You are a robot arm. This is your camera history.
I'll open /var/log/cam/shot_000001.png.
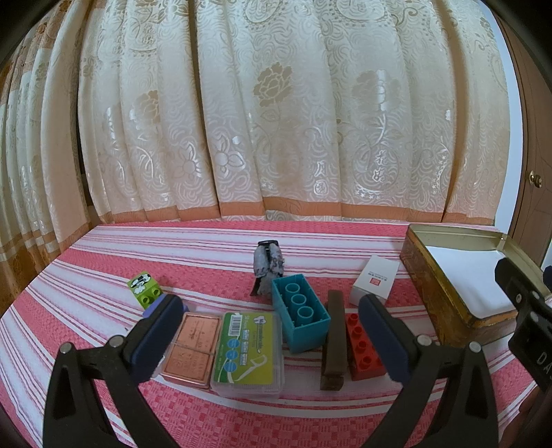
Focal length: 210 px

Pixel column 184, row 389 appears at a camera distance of 13.1 centimeters.
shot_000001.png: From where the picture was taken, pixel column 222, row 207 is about 41.7 centimeters away.
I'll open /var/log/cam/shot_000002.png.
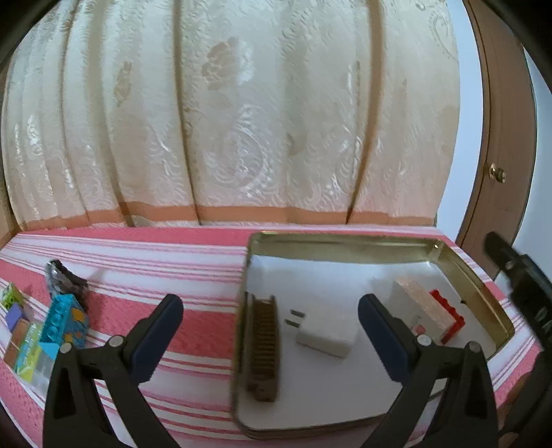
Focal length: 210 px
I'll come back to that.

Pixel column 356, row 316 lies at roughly 19.2 centimeters from the camera.
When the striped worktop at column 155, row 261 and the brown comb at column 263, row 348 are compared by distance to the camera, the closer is the brown comb.
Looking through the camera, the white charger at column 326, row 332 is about 15.3 centimeters away.
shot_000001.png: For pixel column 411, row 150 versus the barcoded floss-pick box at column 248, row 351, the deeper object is pixel column 411, row 150.
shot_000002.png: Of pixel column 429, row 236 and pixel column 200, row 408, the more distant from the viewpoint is pixel column 429, row 236.
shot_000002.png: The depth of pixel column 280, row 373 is 14.0 centimeters.
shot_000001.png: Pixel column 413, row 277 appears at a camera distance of 23.3 centimeters.
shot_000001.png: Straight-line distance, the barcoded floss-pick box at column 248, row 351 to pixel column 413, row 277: 23.1 centimeters.
